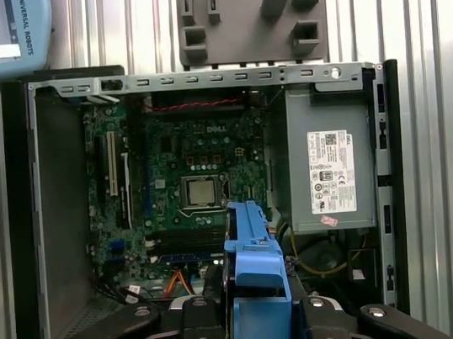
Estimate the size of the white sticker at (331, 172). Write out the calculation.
Actual size ≈ 7.6 cm
Endpoints: (329, 131), (334, 212)
Size in the image = √((334 - 329)² + (212 - 131)²) = 81 px
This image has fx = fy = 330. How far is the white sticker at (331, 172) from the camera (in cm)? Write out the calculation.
Distance from the camera = focal length · actual size / size in the image = 330 · 7.6 / 81 = 31.0 cm
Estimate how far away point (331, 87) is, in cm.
30.2
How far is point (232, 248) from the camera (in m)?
0.149
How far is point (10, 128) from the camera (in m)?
0.297
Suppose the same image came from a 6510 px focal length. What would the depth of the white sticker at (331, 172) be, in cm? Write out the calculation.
Distance from the camera = focal length · actual size / size in the image = 6510 · 7.6 / 81 = 610.8 cm
